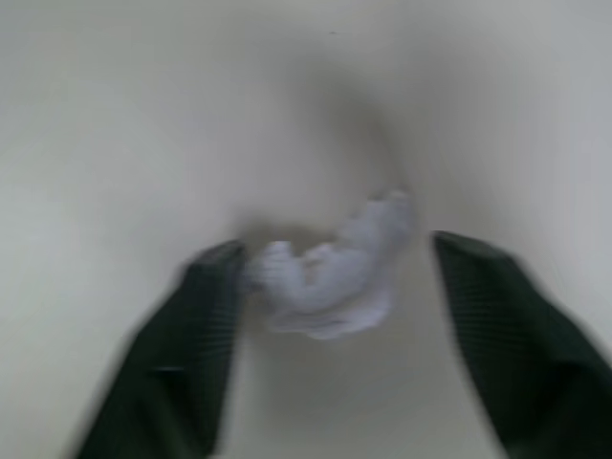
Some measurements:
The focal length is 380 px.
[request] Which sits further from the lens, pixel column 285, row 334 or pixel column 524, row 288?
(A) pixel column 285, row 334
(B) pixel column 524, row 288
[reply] (A) pixel column 285, row 334
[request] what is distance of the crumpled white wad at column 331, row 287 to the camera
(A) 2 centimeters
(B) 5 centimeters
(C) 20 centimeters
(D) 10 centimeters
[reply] (D) 10 centimeters
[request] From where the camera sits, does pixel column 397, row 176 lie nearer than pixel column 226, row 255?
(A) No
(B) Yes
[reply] (A) No
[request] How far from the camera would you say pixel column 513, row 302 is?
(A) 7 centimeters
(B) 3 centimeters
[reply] (A) 7 centimeters
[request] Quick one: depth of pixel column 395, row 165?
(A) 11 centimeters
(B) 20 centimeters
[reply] (A) 11 centimeters
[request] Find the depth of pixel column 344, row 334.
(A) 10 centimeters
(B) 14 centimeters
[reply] (A) 10 centimeters
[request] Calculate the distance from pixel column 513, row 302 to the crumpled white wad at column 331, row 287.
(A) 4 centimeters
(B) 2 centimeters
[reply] (A) 4 centimeters
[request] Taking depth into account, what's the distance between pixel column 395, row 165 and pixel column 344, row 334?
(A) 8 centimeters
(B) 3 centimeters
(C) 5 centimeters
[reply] (C) 5 centimeters
